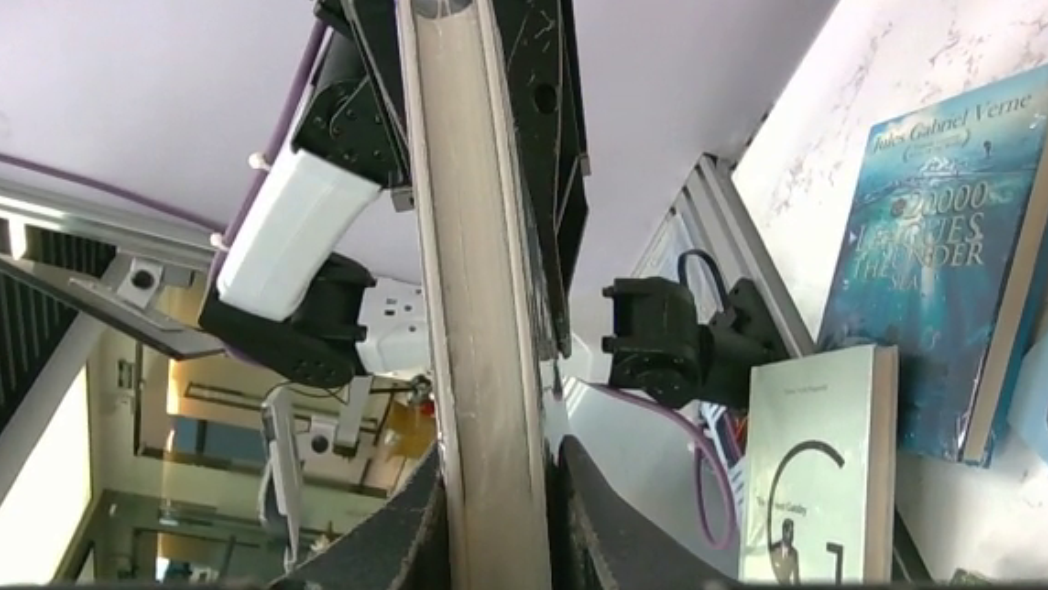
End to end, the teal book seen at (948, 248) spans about 21.0 cm.
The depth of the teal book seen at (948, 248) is 40.9 cm.
